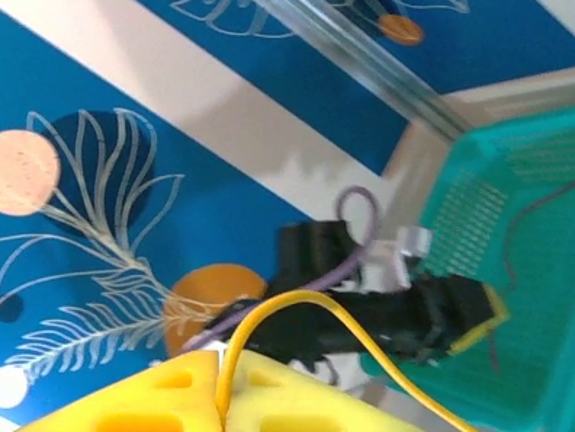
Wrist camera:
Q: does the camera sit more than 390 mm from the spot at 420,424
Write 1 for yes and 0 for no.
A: 1
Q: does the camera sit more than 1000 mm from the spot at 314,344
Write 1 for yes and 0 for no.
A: 0
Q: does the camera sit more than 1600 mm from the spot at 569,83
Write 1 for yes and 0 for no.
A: 0
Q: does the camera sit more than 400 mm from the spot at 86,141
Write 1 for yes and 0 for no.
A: 1
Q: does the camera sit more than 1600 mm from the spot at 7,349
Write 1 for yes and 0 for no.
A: 0
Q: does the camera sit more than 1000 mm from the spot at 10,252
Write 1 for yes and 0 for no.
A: 0
